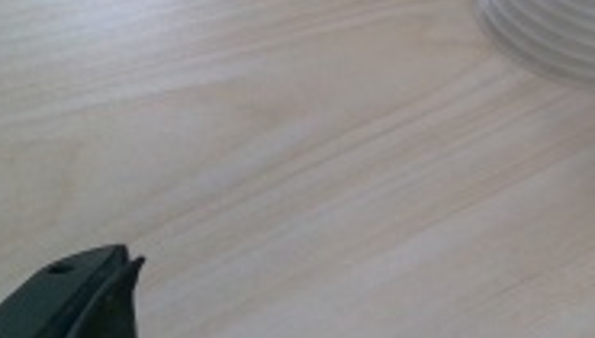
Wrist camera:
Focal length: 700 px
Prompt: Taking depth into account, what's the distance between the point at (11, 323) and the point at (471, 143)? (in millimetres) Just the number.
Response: 151

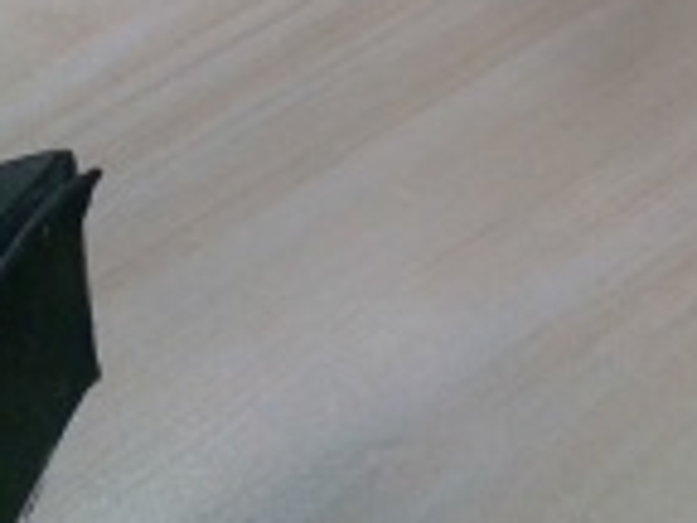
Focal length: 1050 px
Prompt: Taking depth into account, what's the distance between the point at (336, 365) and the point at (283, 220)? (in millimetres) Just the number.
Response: 26

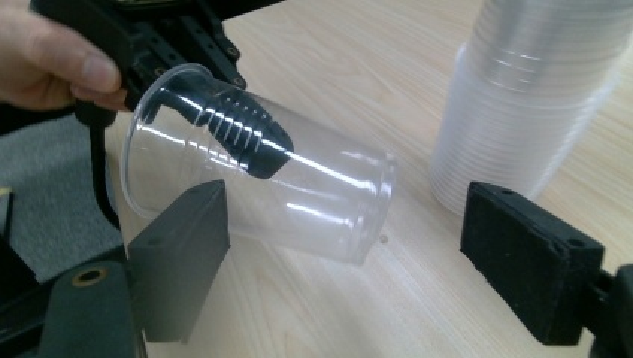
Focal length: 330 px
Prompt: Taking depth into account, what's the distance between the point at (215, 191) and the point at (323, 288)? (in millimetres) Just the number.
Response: 127

